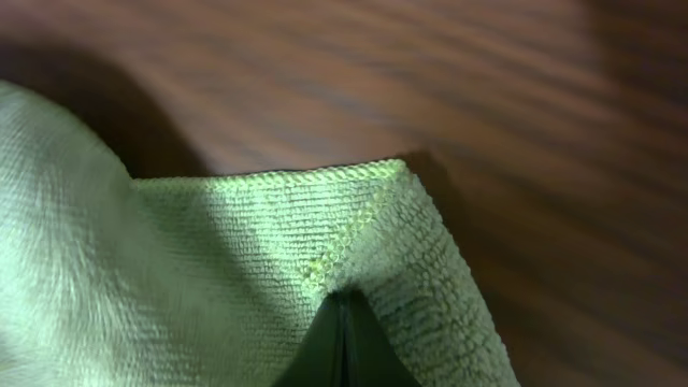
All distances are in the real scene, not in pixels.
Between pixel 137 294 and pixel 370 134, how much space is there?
0.080 metres

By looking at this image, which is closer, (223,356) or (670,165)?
(670,165)

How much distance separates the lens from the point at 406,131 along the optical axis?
0.094 metres

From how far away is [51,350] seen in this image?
0.099 meters

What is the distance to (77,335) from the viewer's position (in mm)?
96

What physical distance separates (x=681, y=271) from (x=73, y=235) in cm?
15.6

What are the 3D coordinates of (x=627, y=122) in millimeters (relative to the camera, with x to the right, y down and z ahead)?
(68, -17, 82)

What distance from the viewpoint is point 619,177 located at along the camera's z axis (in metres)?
0.084

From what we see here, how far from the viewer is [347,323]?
75mm

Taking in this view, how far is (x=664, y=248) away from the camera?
0.083 meters

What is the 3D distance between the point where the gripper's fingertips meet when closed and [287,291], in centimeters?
1.7

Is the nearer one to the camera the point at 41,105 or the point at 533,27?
the point at 533,27

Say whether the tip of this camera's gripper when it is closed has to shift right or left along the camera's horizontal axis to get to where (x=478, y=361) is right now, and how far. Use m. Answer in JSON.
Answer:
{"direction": "right", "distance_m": 0.035}

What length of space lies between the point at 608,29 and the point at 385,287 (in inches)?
3.23

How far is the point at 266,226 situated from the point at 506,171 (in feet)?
0.220

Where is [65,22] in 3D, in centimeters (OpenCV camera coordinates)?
(-9.2, -5.6, 11.5)

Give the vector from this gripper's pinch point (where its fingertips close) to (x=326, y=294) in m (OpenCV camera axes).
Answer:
(-0.004, -0.007, 0.001)

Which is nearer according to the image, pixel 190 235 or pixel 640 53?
pixel 640 53

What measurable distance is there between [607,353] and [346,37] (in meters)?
0.106

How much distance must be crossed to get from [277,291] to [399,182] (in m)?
0.047

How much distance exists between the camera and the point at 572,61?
8.4cm

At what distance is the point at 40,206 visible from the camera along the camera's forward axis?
0.315ft

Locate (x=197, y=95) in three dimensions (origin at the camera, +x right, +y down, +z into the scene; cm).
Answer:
(-4.4, -3.0, 10.6)

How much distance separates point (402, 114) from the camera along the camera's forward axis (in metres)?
0.093

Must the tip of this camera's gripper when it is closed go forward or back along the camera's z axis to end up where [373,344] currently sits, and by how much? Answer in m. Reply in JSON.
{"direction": "back", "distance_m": 0.030}
